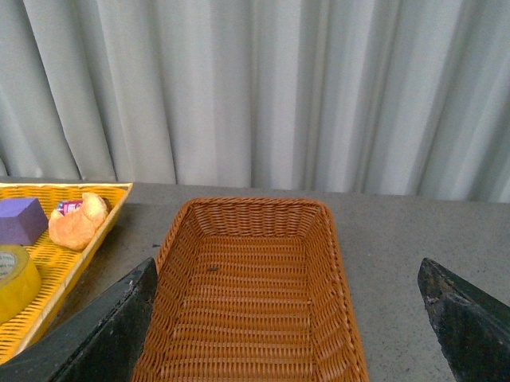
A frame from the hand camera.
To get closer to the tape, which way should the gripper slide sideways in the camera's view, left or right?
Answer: left
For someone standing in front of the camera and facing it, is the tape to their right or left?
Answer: right
